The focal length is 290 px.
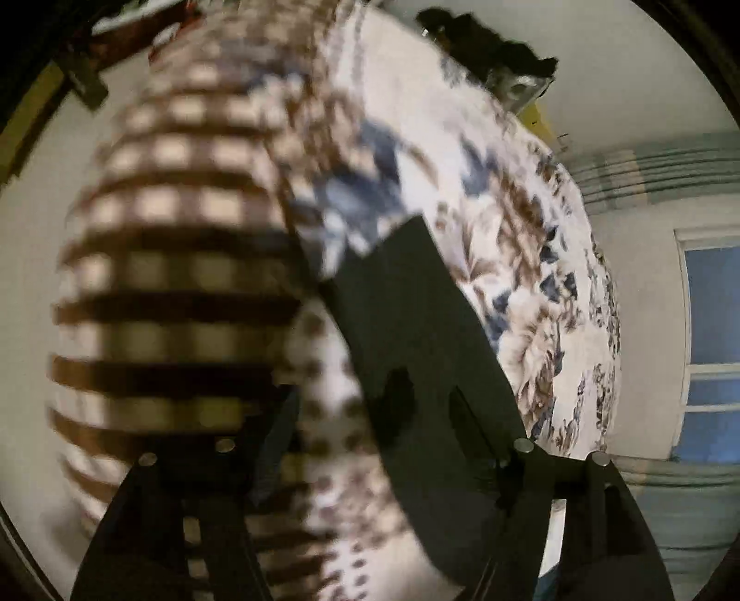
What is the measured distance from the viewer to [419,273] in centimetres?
16.1

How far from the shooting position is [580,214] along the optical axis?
0.582 m

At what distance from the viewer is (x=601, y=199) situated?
1165mm

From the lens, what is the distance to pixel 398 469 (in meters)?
0.142

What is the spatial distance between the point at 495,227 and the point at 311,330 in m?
0.187

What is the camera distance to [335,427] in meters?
0.122

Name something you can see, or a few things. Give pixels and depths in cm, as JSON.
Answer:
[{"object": "floral-quilted bed", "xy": [532, 287], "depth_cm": 27.3}]

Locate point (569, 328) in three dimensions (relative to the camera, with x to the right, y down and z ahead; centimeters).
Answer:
(31.2, 2.2, 37.9)

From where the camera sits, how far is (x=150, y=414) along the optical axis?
0.076 meters

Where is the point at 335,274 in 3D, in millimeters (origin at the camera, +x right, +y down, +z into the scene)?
(-17, -18, 128)

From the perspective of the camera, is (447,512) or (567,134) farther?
(567,134)

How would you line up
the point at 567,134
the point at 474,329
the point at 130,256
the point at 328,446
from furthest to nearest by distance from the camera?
the point at 567,134 > the point at 474,329 > the point at 328,446 > the point at 130,256

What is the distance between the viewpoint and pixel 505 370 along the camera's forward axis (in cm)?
22.4

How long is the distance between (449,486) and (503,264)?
182mm

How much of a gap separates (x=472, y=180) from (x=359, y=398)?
0.622ft

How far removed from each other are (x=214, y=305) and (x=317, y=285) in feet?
0.149

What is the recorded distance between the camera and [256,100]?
10.6cm

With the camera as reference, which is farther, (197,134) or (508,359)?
(508,359)
